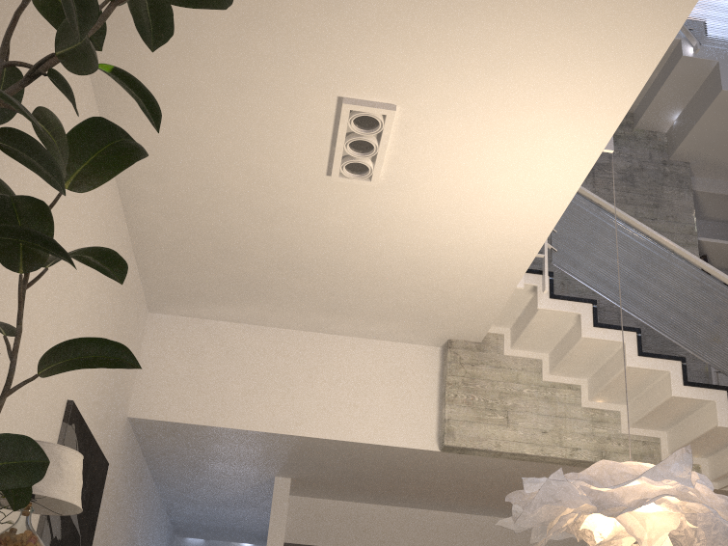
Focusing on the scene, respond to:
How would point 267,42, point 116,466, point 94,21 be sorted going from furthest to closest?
point 116,466
point 267,42
point 94,21

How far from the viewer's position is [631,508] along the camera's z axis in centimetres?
309

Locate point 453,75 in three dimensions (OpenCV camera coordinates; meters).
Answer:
(0.40, -0.88, 3.86)

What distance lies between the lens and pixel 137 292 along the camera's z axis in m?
5.84

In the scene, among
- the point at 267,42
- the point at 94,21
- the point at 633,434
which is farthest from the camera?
the point at 633,434

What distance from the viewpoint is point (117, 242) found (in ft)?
16.5

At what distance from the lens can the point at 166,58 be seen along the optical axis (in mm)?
3902

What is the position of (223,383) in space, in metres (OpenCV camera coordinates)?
(-1.03, 0.80, 6.18)

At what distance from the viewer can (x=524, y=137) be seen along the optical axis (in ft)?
13.8

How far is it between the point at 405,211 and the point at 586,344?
5.84 ft

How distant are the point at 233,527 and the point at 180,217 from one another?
5200 mm

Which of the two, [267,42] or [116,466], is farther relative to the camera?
[116,466]

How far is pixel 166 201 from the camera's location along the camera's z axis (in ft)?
16.3

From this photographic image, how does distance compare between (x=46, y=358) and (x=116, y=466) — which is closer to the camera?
(x=46, y=358)

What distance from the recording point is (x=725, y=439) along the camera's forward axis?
18.9 ft

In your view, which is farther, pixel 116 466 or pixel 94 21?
pixel 116 466

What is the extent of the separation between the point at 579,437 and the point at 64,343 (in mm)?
5103

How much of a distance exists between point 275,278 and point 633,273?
2.41 metres

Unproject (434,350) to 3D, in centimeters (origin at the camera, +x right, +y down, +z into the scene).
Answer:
(54, 59, 651)

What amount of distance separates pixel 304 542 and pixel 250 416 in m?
2.03

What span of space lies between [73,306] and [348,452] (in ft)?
9.14

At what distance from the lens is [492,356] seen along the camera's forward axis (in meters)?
6.35

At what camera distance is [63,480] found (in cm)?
305
